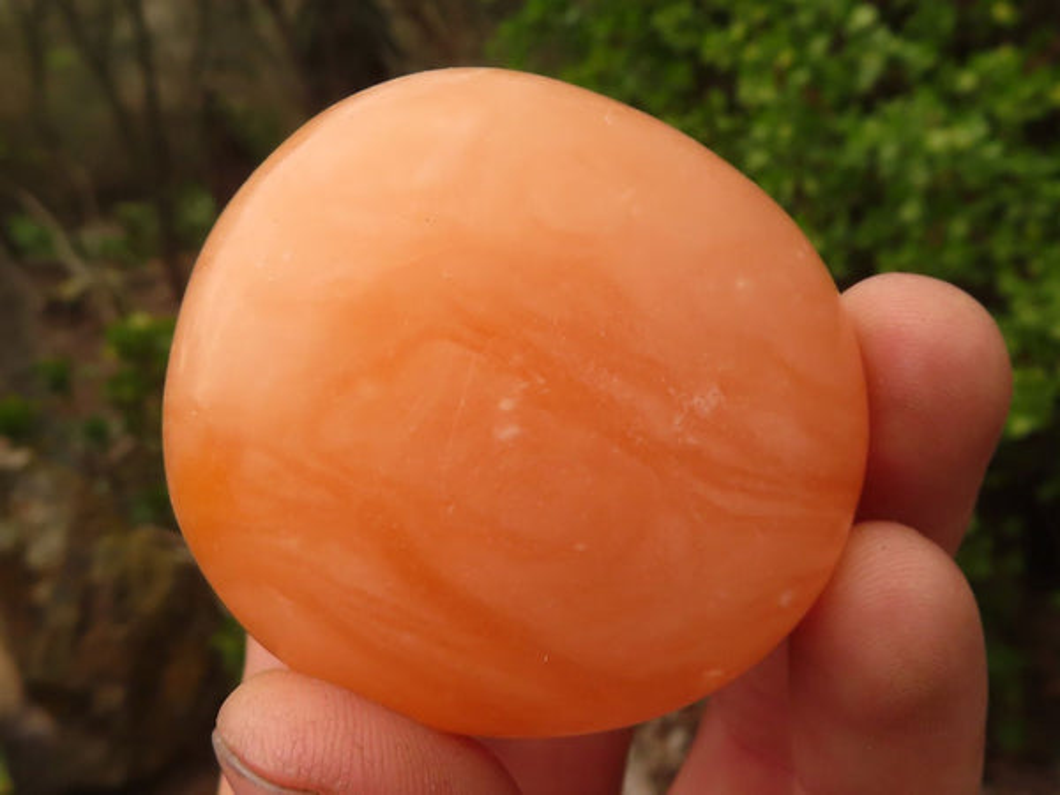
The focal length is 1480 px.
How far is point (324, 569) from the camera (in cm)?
12.7
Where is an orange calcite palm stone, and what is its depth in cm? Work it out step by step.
Pixel: (514, 408)
Endpoints: (191, 292), (848, 525)
Apparent size = √((848 - 191)² + (525 - 292)²) = 697 px
True size ≈ 6.0 cm
Distance = focal length × true size / apparent size = 1480 × 6.0 / 697 = 12.7 cm
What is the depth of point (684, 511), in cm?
12.6
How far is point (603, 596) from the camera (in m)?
0.125
